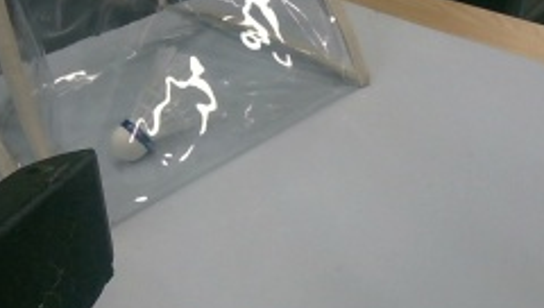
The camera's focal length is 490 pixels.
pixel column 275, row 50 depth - 441 millimetres
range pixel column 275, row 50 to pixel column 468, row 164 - 210 millimetres
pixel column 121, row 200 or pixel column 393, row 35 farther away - Pixel column 393, row 35
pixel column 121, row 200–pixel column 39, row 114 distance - 86 millimetres
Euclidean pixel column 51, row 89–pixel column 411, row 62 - 311 millimetres
